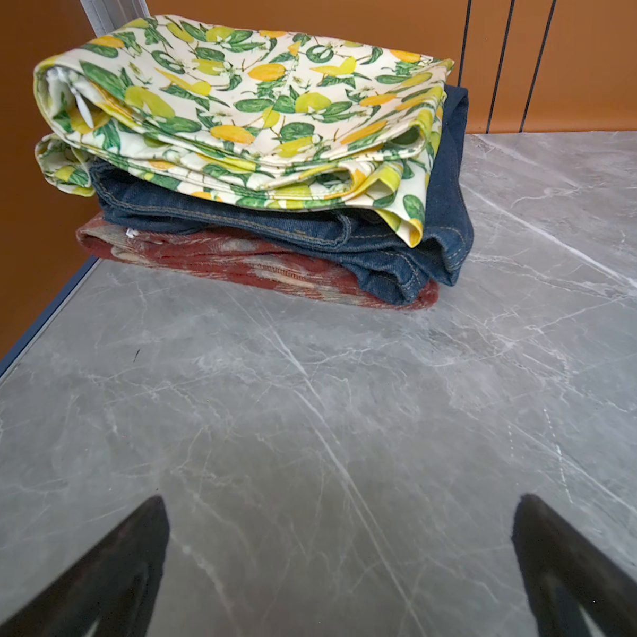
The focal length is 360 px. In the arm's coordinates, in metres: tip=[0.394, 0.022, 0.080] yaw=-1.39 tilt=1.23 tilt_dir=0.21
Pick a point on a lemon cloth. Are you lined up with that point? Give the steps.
Lemon cloth: pixel (279, 120)
Spot straight below the gripper: (353, 572)
Offset right in the picture ~ -0.032 m
Offset up in the picture ~ 0.190 m
Picture right, in the arm's axes = (cos(yaw), sin(yaw)) = (cos(-1.39), sin(-1.39)) = (0.180, -0.984)
Picture up, in the arm's axes = (-sin(yaw), cos(yaw)) = (0.984, 0.180)
Move = offset right * picture right + offset up * picture up = -0.032 * (0.180, -0.984) + 0.190 * (0.984, 0.180) = (0.181, 0.066) m
Target = tip + move = (0.394, 0.022) + (0.181, 0.066) = (0.575, 0.088) m
Distance to move = sqrt(0.181**2 + 0.066**2) = 0.193 m
Lined up (within 0.02 m)? 0.193 >= 0.02, so no
